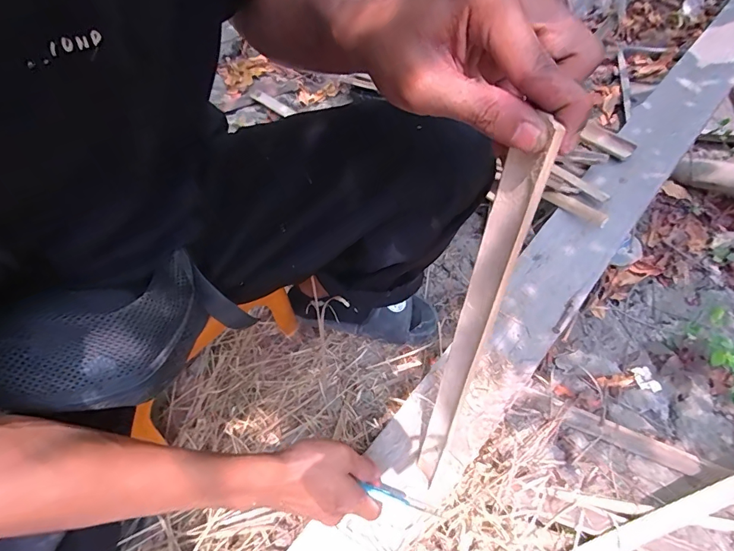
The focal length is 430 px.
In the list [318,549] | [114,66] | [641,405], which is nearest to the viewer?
[114,66]

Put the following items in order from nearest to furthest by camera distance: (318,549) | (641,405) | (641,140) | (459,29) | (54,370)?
(459,29)
(54,370)
(318,549)
(641,405)
(641,140)

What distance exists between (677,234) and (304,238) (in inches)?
35.72

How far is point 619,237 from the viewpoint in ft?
2.222

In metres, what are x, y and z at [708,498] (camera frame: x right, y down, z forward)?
(0.449, 0.294, 0.565)

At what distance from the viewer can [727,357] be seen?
65.3 centimetres

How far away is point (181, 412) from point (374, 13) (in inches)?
23.82

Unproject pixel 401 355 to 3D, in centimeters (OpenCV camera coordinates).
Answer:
(5.6, 13.0, 69.3)

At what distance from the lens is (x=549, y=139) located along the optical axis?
7.35 inches

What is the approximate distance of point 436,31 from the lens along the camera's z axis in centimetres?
19.4

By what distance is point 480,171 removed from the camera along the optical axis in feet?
1.067

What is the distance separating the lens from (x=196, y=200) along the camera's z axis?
383 mm

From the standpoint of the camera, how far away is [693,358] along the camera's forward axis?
2.331 ft

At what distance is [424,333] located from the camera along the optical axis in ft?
2.379

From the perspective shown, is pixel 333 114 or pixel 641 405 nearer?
pixel 333 114

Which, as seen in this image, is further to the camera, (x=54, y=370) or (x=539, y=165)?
(x=54, y=370)

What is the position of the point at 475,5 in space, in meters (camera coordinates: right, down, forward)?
(0.046, -0.113, 0.180)

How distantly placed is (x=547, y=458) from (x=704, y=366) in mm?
311

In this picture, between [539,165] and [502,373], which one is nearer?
[539,165]

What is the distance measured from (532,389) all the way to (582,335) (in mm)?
167

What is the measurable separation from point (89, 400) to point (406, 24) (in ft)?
1.083

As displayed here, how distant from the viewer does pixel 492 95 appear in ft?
0.637

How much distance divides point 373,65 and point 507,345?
45.3cm
